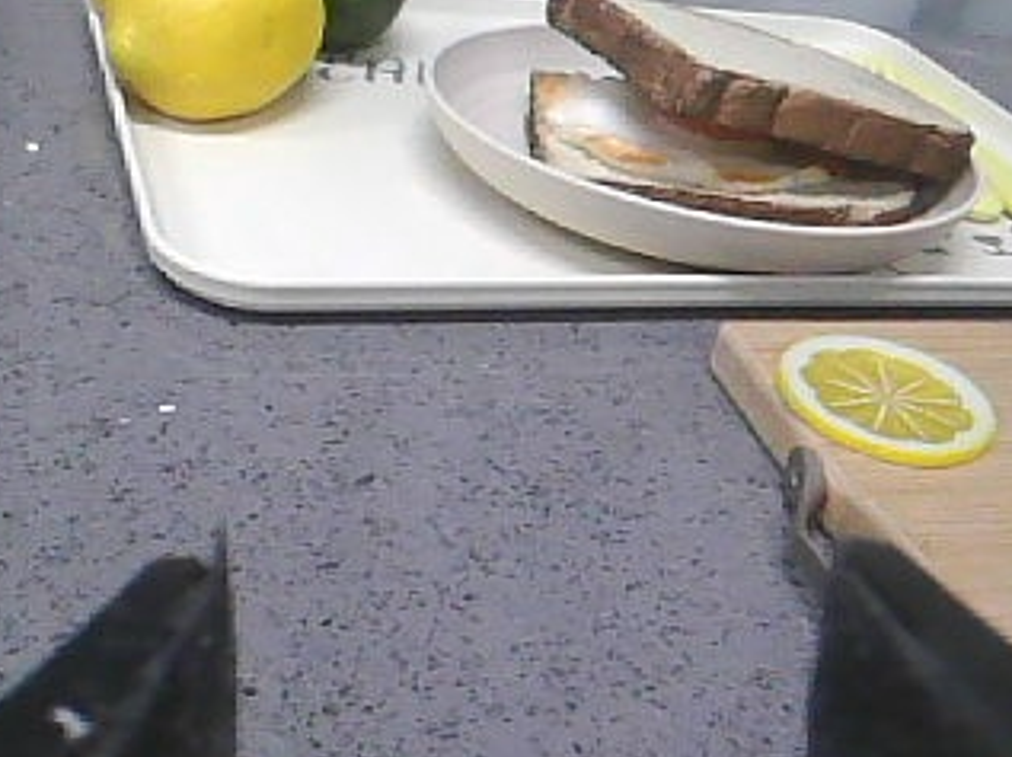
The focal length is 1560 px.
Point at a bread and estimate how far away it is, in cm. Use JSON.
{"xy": [710, 68], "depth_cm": 48.0}
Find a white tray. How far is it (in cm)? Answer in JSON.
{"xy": [327, 202], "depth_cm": 50.7}
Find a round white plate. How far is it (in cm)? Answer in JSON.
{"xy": [483, 75], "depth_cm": 59.6}
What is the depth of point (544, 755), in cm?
30.3
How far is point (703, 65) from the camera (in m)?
0.480
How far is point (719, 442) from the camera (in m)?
0.419
